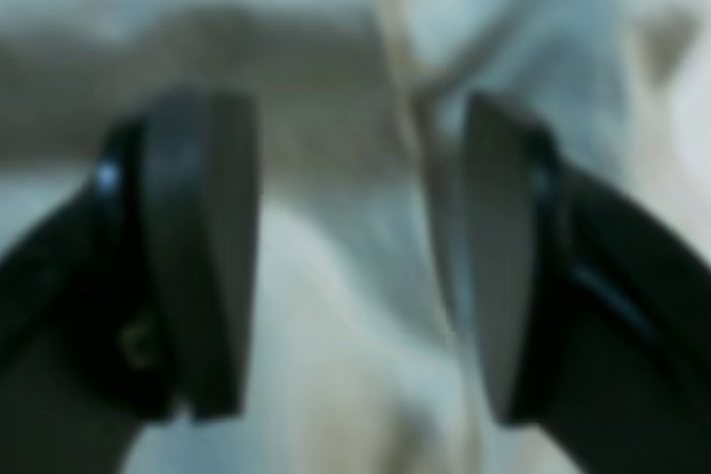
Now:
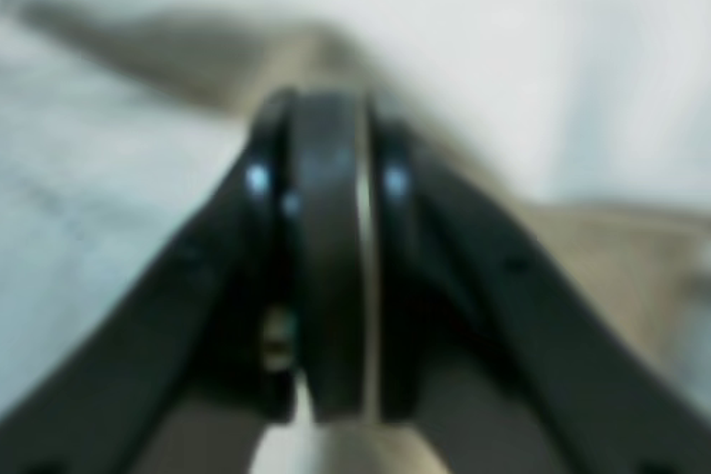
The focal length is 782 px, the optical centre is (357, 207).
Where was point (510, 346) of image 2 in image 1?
on the gripper
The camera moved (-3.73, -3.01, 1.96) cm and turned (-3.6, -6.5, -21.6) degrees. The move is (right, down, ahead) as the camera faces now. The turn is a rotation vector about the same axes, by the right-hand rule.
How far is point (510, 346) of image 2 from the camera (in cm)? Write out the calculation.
In image 1: it moves with the camera, so can't triangulate
Depth ≈ 7.2 cm
